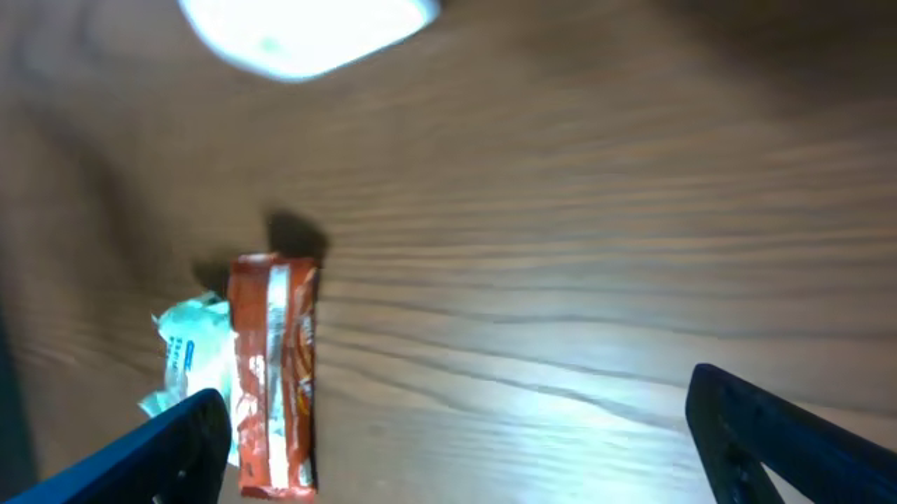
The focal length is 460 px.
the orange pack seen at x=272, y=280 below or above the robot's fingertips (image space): Above
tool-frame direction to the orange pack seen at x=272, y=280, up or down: Down
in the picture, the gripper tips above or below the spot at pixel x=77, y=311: Below
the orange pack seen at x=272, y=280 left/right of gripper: Left
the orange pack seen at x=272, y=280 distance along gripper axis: 14.0 centimetres
